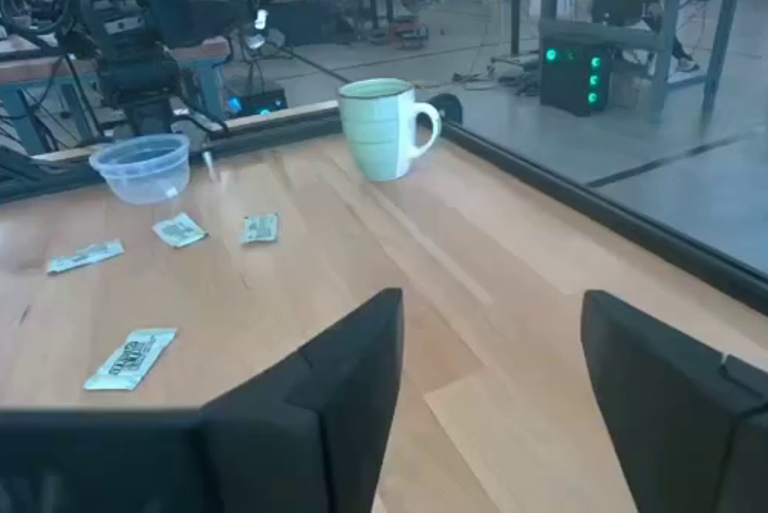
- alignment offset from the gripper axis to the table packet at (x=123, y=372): left: 23.2 centimeters; down: 15.1 centimeters
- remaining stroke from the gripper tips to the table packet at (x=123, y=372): 18.8 centimeters
